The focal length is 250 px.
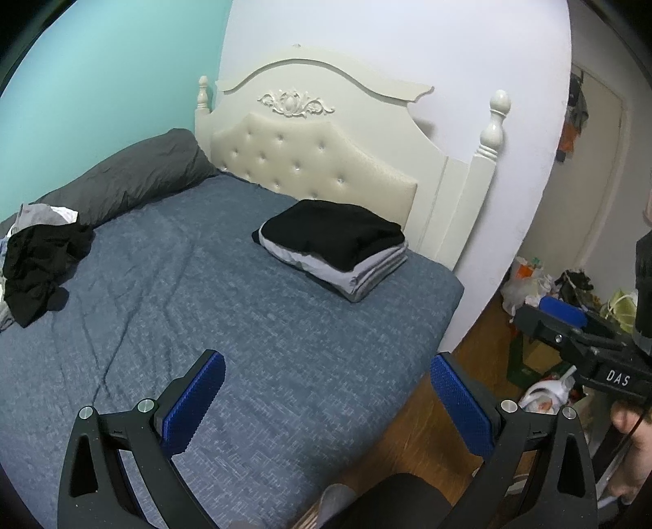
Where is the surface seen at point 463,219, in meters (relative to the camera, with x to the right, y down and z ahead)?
(0.389, -0.168, 0.630)

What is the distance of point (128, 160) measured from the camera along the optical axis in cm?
74.1

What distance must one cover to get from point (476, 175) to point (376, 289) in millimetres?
416

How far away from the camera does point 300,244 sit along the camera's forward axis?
582mm

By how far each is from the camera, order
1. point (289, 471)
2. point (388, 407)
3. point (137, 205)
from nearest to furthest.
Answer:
point (289, 471), point (388, 407), point (137, 205)

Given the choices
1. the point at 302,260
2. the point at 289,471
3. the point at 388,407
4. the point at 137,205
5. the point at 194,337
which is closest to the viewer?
the point at 289,471

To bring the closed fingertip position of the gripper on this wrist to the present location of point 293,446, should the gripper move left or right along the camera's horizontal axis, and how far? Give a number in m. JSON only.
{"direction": "left", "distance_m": 0.051}

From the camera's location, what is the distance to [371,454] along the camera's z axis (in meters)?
0.69

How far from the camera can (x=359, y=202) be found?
803 millimetres

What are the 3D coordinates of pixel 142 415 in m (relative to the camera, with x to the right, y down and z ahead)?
(-0.066, 0.049, 0.061)

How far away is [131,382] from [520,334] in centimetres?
166.1

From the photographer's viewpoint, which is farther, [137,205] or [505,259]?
[137,205]

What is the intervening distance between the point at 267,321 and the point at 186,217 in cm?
59.7

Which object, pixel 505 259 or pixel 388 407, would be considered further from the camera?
pixel 505 259

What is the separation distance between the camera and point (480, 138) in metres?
0.50

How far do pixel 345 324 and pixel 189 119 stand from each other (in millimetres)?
1401

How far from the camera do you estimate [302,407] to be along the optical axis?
372 mm

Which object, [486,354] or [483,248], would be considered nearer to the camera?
[483,248]

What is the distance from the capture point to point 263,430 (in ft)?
1.09

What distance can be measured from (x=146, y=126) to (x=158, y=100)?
15.4cm

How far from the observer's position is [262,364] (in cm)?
43.4

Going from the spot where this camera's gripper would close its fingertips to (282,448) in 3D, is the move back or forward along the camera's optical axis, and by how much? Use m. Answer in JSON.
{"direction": "forward", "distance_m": 0.182}

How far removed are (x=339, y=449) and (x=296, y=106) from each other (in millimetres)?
999

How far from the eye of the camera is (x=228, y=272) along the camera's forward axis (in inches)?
24.60

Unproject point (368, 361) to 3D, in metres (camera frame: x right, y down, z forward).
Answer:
(0.078, 0.157, 0.455)

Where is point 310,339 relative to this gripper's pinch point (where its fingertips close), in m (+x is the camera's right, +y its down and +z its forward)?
(-0.033, 0.087, 0.357)

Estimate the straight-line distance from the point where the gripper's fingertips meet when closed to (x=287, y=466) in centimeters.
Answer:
29.6
